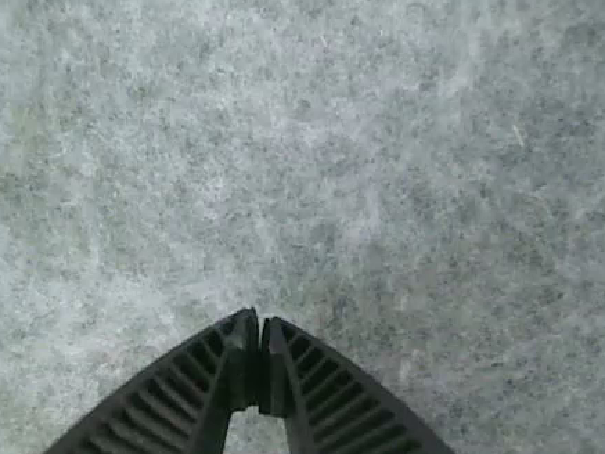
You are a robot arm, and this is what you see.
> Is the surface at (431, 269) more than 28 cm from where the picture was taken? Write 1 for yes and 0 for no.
0
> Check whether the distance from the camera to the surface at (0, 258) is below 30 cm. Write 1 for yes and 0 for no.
1
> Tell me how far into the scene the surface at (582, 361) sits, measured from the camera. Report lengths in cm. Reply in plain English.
The estimated depth of the surface at (582, 361) from the camera is 13 cm.
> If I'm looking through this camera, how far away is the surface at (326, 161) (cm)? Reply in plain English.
From the viewpoint of this photo, the surface at (326, 161) is 14 cm away.
